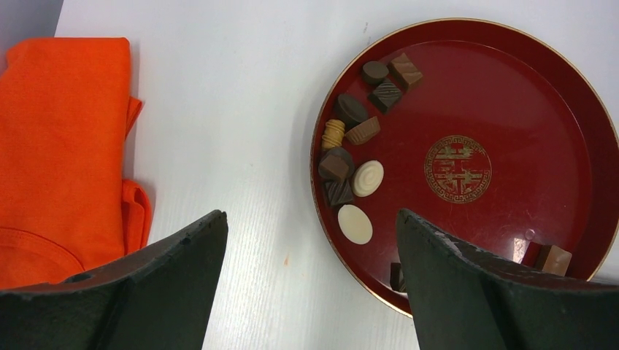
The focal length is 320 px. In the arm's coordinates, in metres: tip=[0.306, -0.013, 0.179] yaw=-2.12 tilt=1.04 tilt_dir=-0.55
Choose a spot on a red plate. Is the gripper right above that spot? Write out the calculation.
Red plate: at (512, 95)
Spot straight below the gripper: (311, 220)
Error right in the picture ≈ 0.213 m
Error up in the picture ≈ 0.131 m
Picture right, in the arm's axes = (cos(yaw), sin(yaw)) = (cos(-2.12), sin(-2.12)) = (-0.522, -0.853)
Picture up, in the arm's axes = (-sin(yaw), cos(yaw)) = (0.853, -0.522)
Move = error right × picture right + error up × picture up = 0.213 × (-0.522, -0.853) + 0.131 × (0.853, -0.522) = (0.001, -0.250) m
Goal = tip + move = (0.306, -0.013) + (0.001, -0.250) = (0.307, -0.263) m
Distance to move = √(0.001² + (-0.250)²) = 0.250 m
Lined up (within 0.02 m)? 0.250 ≥ 0.02, so no
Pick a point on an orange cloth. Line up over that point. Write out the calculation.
Orange cloth: at (59, 145)
Spot straight below the gripper: (311, 220)
Error right in the picture ≈ -0.241 m
Error up in the picture ≈ 0.072 m
Picture right, in the arm's axes = (cos(yaw), sin(yaw)) = (cos(-2.12), sin(-2.12)) = (-0.522, -0.853)
Picture up, in the arm's axes = (-sin(yaw), cos(yaw)) = (0.853, -0.522)
Move = error right × picture right + error up × picture up = -0.241 × (-0.522, -0.853) + 0.072 × (0.853, -0.522) = (0.187, 0.168) m
Goal = tip + move = (0.306, -0.013) + (0.187, 0.168) = (0.493, 0.155) m
Distance to move = √(0.187² + 0.168²) = 0.251 m
Already lined up (within 0.02 m)? 0.251 ≥ 0.02, so no
